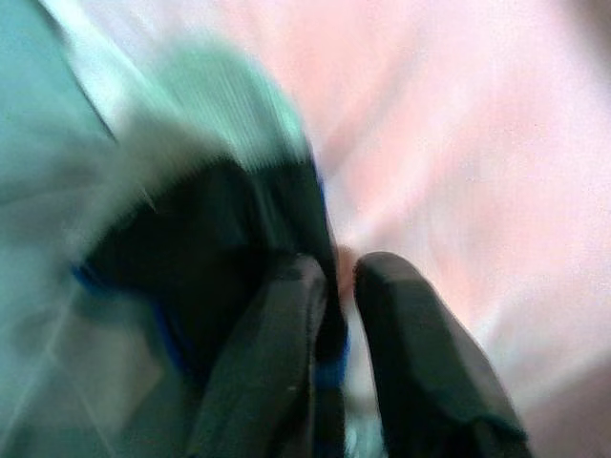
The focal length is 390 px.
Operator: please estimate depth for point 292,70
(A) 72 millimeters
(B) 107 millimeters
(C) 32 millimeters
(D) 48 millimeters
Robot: B
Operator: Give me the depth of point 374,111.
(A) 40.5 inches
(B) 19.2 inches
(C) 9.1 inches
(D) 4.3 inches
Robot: D
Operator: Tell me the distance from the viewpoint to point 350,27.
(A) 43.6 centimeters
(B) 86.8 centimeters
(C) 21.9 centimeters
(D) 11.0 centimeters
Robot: D
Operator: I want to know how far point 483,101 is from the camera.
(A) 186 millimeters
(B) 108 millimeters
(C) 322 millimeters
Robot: B
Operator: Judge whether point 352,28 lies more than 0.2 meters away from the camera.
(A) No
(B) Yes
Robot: A
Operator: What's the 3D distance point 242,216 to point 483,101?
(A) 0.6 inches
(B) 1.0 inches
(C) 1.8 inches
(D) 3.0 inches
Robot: D
